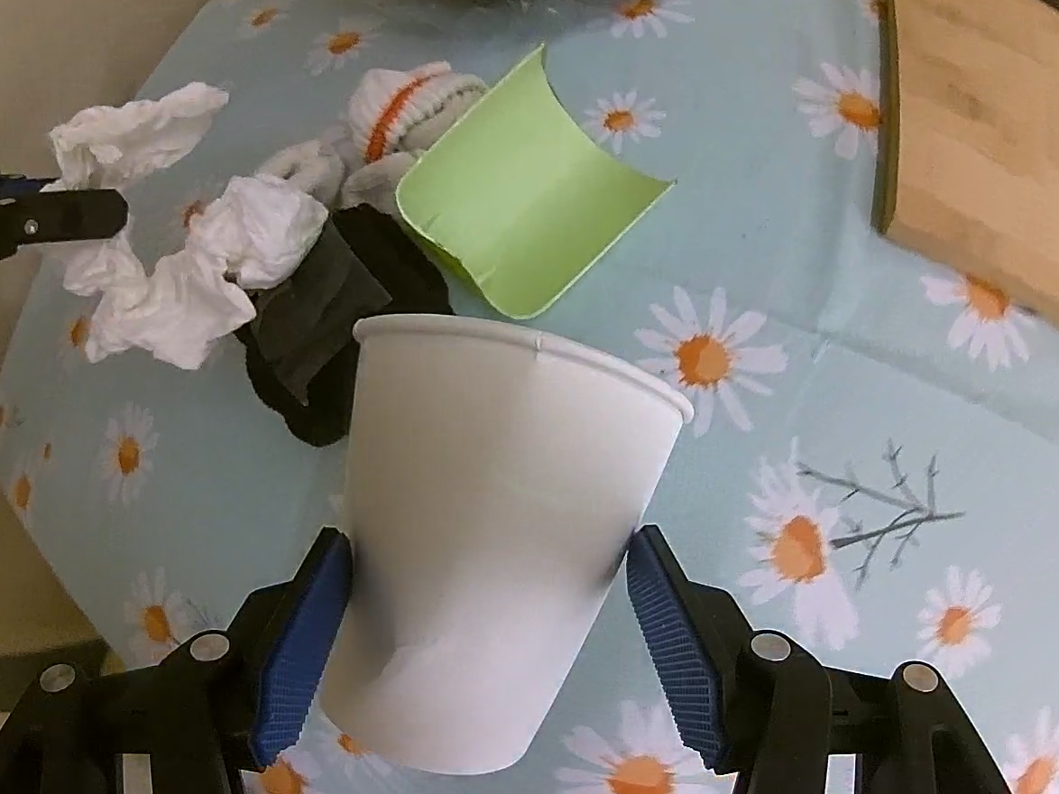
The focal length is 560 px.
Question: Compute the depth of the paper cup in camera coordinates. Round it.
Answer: About 9 centimetres

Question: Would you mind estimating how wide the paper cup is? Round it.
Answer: About 5 centimetres

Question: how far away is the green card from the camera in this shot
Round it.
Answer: About 20 centimetres

